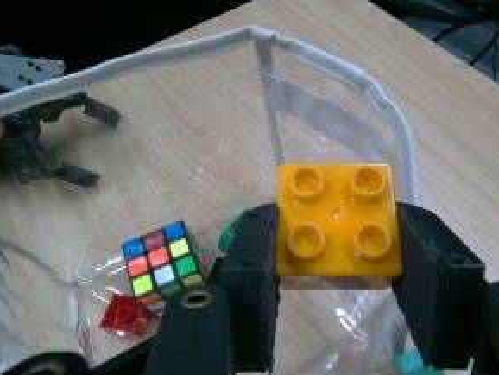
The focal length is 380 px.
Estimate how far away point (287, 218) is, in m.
0.099
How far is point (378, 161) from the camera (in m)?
0.239
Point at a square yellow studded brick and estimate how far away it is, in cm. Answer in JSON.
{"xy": [337, 237], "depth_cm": 9.6}
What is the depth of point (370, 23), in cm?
56.6
